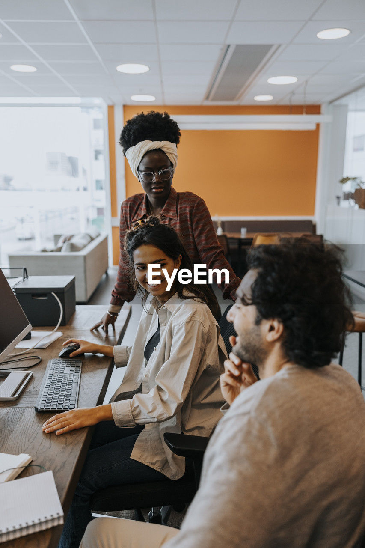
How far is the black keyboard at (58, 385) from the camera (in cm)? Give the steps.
Edges: (57, 358), (57, 412)
Real size ~ 18.6 cm
Apparent size = 412 - 358 = 54 px
Focal length ~ 420 px
Distance from the camera = focal length * real size / apparent size = 420 * 18.6 / 54 = 144.7 cm
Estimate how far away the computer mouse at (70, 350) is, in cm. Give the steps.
Edges: (59, 357), (77, 343)
Real size ~ 9.2 cm
Apparent size = sqrt((77 - 59)**2 + (357 - 343)**2) = 23 px
Distance from the camera = focal length * real size / apparent size = 420 * 9.2 / 23 = 168.0 cm
